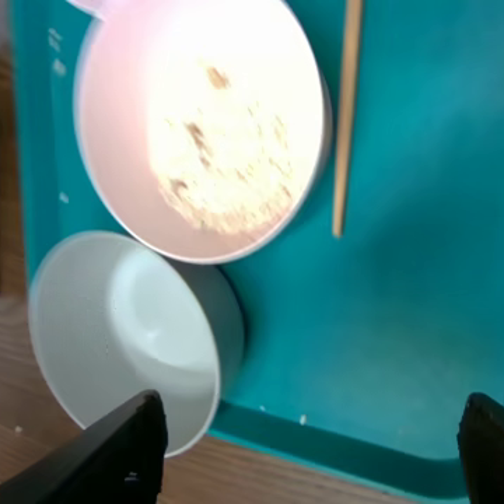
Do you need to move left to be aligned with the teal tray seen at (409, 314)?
No.
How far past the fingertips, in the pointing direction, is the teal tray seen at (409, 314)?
11.4 cm.
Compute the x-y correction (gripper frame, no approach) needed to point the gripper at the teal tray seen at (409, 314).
Right: 4.7 cm, down: 4.8 cm.
